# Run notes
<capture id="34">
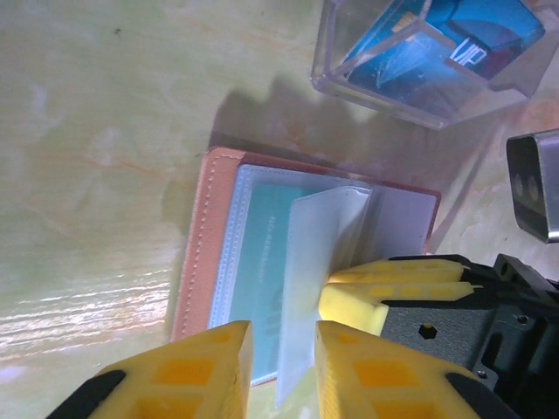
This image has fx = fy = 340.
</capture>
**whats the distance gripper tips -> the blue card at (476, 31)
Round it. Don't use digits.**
Fourteen centimetres.

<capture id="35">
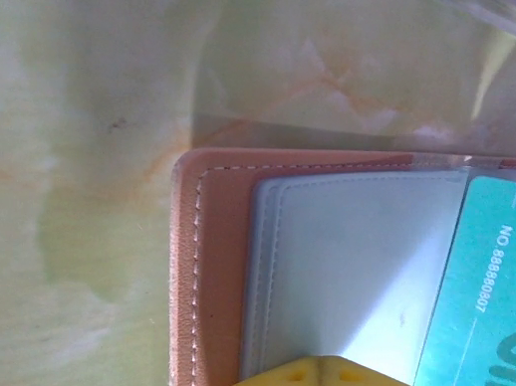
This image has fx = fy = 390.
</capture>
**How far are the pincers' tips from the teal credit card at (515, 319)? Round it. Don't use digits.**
Six centimetres.

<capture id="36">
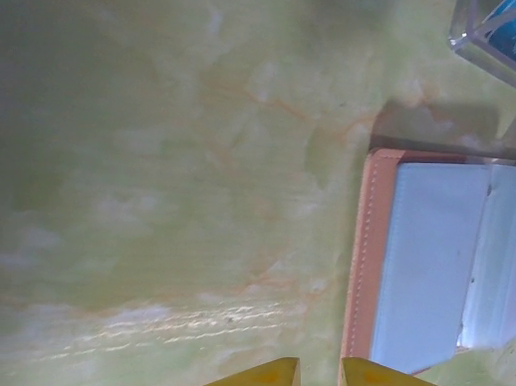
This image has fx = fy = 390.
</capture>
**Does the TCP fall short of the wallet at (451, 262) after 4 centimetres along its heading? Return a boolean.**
True

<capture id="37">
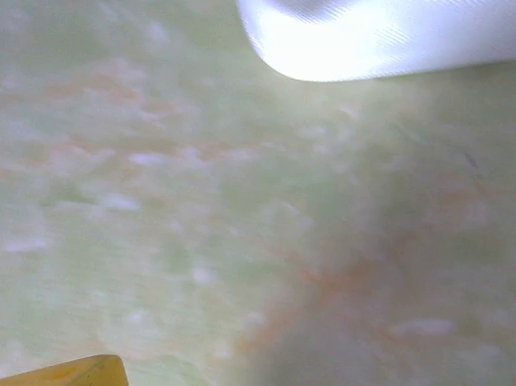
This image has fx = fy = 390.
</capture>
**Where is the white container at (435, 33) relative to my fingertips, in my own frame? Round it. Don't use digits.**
Five centimetres right, six centimetres up, thirteen centimetres forward.

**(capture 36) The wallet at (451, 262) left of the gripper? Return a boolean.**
False

